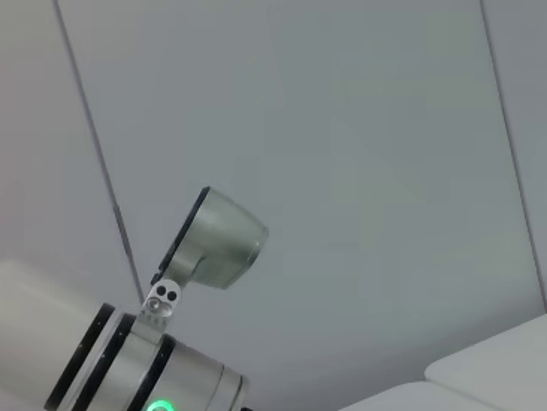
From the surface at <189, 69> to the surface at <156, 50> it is 0.032 m.
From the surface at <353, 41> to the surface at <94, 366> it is 0.471 m.
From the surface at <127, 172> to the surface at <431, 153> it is 0.291 m.
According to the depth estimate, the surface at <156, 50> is 0.783 m from the camera.
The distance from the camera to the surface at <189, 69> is 0.793 m.
